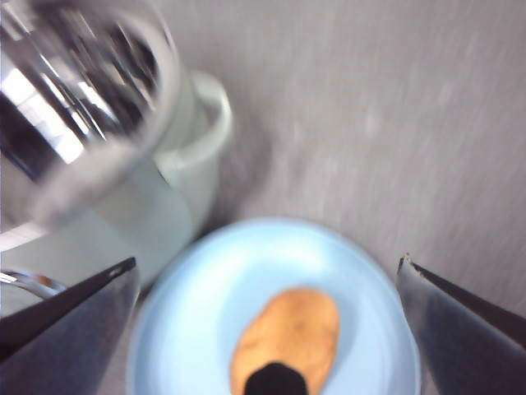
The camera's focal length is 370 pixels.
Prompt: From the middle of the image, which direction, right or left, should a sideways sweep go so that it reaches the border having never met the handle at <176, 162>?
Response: right

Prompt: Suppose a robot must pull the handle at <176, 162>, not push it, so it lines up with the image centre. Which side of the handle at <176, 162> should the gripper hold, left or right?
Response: right

